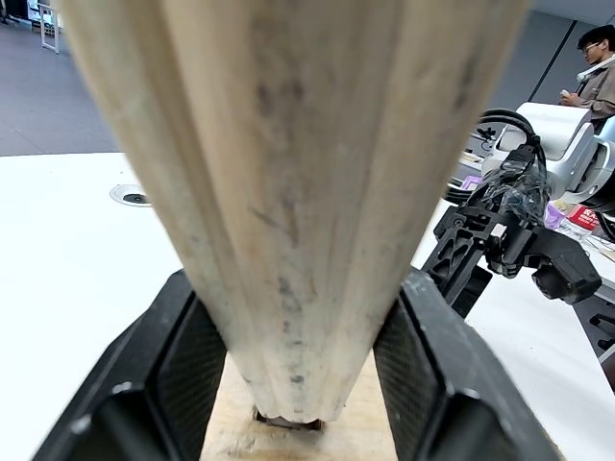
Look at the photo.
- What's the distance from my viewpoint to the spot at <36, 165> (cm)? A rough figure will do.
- Approximately 34 cm
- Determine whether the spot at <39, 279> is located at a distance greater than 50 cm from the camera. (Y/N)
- N
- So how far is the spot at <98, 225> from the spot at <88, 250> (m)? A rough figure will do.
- Approximately 0.04 m
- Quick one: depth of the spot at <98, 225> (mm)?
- Approximately 288 mm
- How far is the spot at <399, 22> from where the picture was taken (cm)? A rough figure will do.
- Approximately 3 cm
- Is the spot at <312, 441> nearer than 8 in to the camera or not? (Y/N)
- Y
